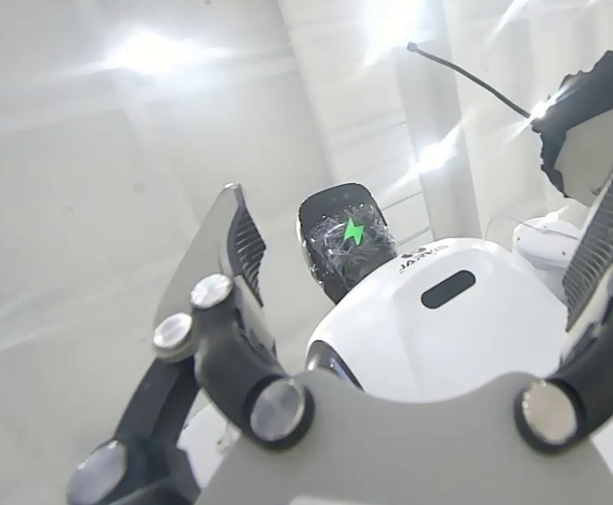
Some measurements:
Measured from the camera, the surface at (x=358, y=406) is 7 cm away.
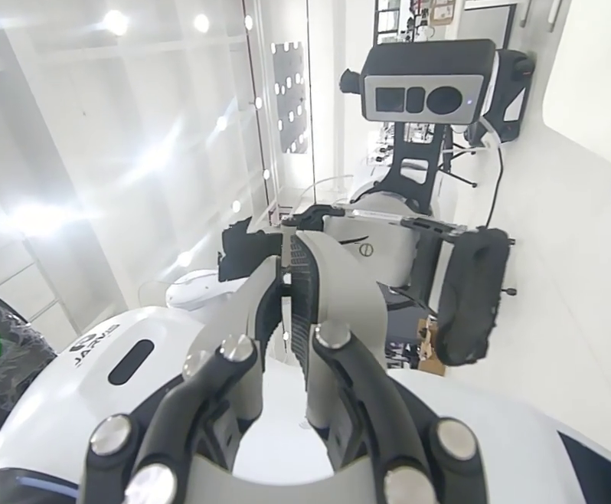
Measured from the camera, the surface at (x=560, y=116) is 53 cm away.
